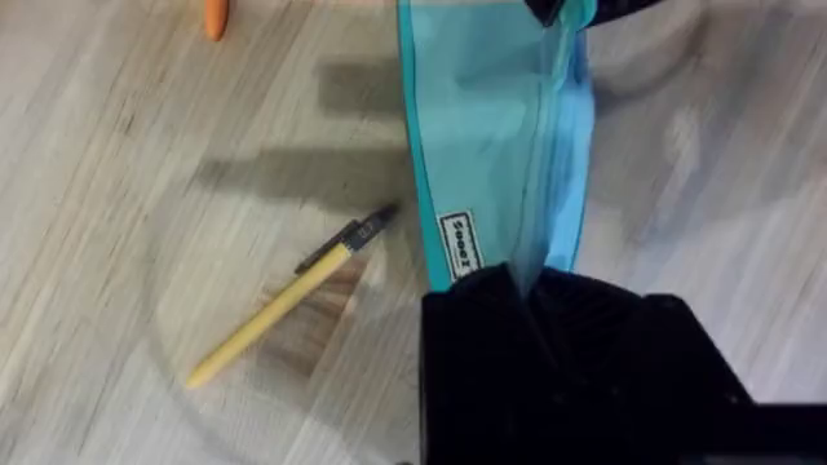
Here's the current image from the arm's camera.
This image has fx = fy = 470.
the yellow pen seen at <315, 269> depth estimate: 10 inches
